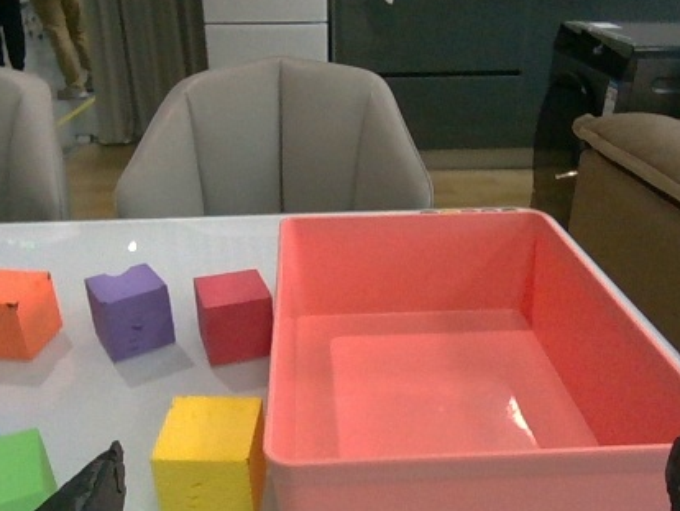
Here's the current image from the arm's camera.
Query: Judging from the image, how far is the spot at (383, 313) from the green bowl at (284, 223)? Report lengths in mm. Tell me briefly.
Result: This image doesn't seem to have a green bowl in it.
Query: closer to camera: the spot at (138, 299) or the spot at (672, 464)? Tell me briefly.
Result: Closer: the spot at (672, 464)
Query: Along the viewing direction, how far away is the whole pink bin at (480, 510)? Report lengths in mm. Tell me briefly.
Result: 334 millimetres or so.
